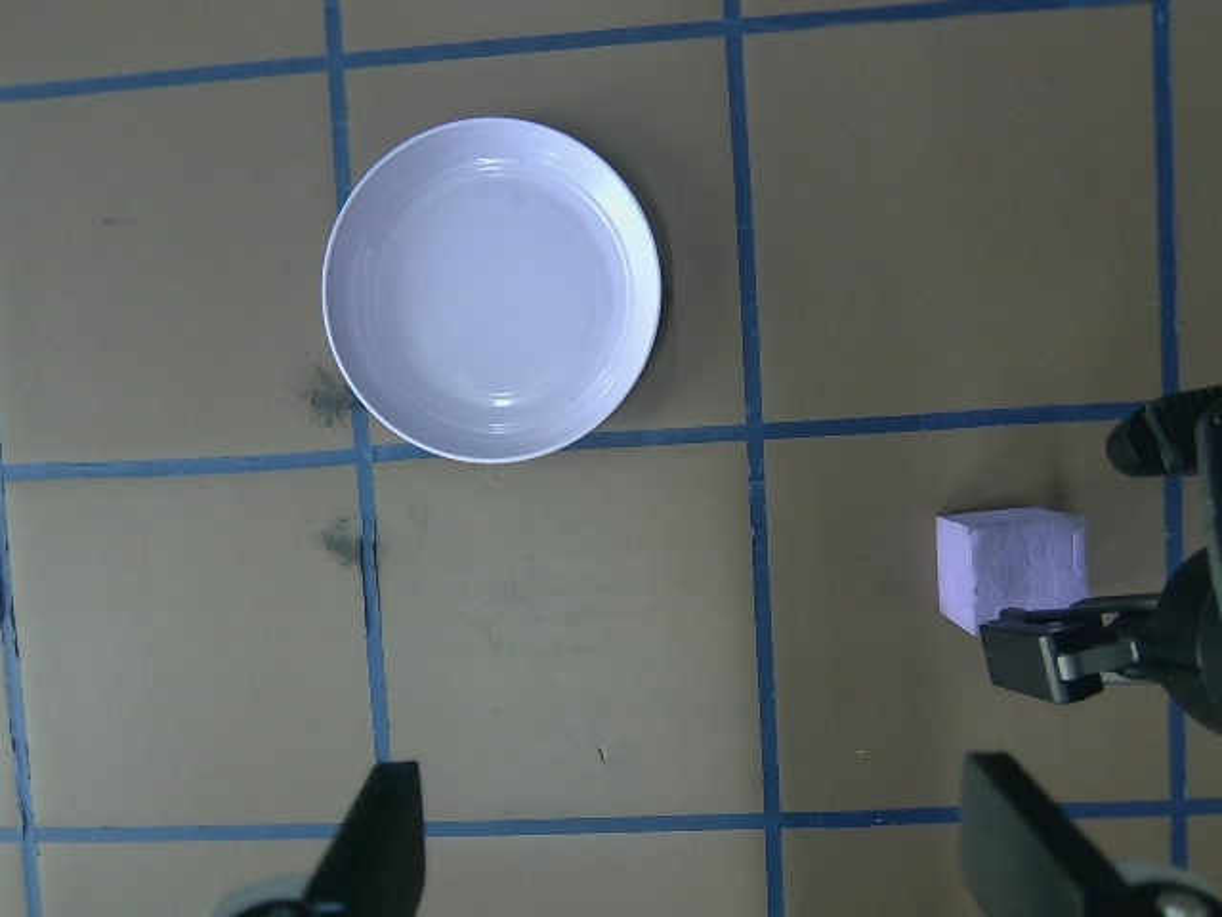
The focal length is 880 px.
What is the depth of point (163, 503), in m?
0.556
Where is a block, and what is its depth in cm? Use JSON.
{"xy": [1003, 558], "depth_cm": 46.5}
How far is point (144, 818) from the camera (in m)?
0.567
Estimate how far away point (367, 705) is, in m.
0.553
